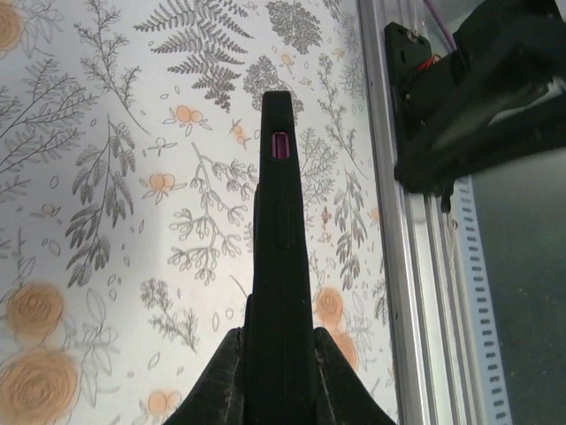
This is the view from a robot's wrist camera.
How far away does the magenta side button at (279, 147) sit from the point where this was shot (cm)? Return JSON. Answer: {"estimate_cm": 12.3}
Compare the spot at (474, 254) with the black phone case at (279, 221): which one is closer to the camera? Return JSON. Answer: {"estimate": "black phone case at (279, 221)"}
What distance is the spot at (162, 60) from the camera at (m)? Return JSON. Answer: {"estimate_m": 0.280}
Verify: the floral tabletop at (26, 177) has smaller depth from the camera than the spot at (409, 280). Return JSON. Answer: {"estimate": true}
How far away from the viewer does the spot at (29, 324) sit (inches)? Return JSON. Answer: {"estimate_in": 7.9}
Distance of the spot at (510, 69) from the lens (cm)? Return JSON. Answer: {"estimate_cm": 14.0}
